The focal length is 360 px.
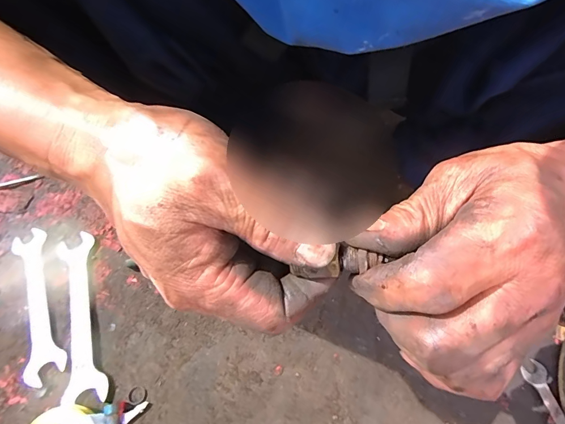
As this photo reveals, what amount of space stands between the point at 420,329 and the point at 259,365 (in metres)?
0.327

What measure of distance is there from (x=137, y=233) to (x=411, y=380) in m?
0.376

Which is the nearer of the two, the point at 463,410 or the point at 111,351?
the point at 463,410

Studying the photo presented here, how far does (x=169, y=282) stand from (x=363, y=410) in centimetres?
33.5

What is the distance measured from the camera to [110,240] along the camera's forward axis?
52.4 centimetres

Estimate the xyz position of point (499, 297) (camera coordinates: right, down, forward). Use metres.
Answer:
(0.079, 0.031, 0.124)

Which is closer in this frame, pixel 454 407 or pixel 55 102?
pixel 55 102

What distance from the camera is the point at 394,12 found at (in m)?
0.178

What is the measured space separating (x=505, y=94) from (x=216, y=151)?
0.688 ft

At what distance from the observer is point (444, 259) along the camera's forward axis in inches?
4.68

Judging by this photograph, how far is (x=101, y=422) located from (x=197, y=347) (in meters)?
0.113

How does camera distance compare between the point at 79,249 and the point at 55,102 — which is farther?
the point at 79,249

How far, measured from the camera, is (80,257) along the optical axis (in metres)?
0.506

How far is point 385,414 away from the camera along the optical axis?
15.07 inches

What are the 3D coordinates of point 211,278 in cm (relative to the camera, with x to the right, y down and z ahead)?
(-2.7, 2.6, 14.3)

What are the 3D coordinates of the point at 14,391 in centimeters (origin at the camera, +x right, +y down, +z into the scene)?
(-29.4, 19.9, 43.2)

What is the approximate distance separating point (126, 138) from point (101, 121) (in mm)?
16

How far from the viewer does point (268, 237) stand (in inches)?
5.58

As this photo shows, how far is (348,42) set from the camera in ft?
0.729

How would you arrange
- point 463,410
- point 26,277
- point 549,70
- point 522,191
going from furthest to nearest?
point 26,277
point 463,410
point 549,70
point 522,191

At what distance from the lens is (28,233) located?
53.2 cm

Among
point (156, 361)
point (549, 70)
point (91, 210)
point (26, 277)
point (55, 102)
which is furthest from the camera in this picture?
point (91, 210)

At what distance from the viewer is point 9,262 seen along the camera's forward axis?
517 mm
